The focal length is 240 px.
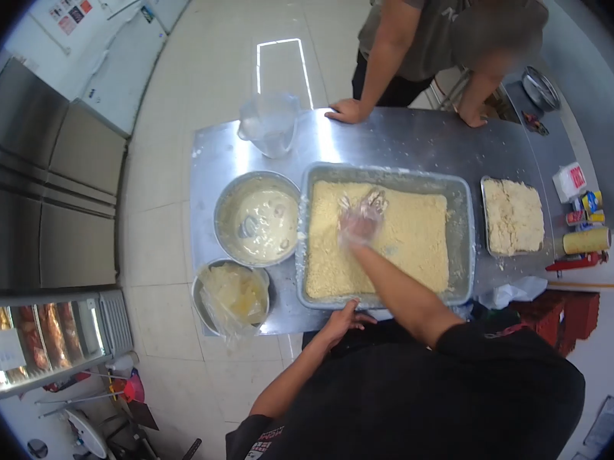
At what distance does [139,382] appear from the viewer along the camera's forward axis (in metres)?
1.43

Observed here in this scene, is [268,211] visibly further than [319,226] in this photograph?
Yes

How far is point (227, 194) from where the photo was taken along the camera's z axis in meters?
0.57

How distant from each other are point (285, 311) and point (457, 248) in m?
0.52

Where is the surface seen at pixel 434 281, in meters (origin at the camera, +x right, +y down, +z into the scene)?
(0.365, 0.148, 0.596)

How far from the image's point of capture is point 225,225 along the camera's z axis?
612 mm

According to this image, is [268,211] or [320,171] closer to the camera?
[320,171]

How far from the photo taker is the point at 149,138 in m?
1.62

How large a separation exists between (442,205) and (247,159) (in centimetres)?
62.3

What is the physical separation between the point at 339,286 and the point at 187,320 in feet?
4.65

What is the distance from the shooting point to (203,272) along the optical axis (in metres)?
0.55

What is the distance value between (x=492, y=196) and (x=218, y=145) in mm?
961

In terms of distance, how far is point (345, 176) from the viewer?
57.4 centimetres

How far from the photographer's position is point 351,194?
23.16 inches

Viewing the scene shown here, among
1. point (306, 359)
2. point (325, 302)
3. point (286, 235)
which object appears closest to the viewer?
point (306, 359)

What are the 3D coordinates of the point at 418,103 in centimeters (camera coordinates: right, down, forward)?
(92.7, -106.9, 160.3)

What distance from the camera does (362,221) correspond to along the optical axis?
53.9 cm

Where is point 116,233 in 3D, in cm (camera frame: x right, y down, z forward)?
(-165.3, 2.7, 153.7)

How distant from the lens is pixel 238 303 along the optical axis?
23.15 inches

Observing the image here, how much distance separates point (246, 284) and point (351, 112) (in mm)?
614

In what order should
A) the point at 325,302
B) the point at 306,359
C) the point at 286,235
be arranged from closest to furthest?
the point at 306,359, the point at 325,302, the point at 286,235

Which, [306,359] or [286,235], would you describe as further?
[286,235]

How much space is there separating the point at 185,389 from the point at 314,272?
197.6 centimetres
